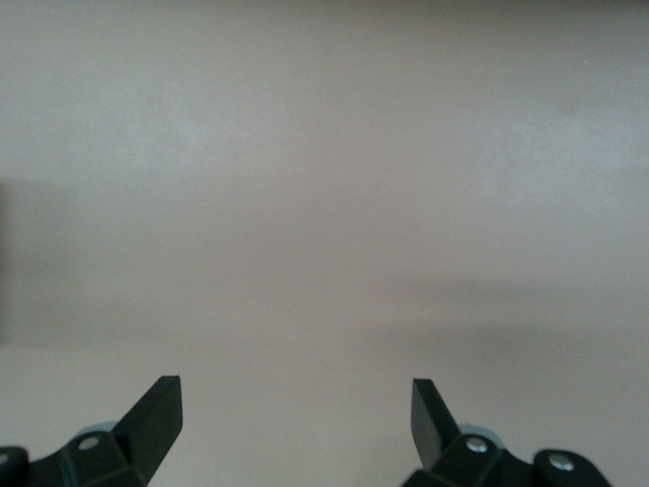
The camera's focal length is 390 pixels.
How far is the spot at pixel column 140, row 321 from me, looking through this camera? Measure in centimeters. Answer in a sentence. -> The spot at pixel column 140, row 321 sits 58.5 centimeters from the camera.
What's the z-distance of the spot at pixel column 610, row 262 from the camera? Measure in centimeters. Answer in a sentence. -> The camera sees the spot at pixel column 610, row 262 at a depth of 56.7 centimeters.
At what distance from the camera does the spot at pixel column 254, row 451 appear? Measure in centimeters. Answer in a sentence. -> The distance between the lens and the spot at pixel column 254, row 451 is 61.2 centimeters.
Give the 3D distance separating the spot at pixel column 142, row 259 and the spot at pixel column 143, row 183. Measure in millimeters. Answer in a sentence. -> distance from the spot at pixel column 142, row 259 to the spot at pixel column 143, row 183 is roughly 110 millimeters
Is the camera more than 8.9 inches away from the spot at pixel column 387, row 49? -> Yes
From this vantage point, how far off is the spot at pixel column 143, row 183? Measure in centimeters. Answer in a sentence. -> In camera coordinates, the spot at pixel column 143, row 183 has a depth of 55.7 centimeters.
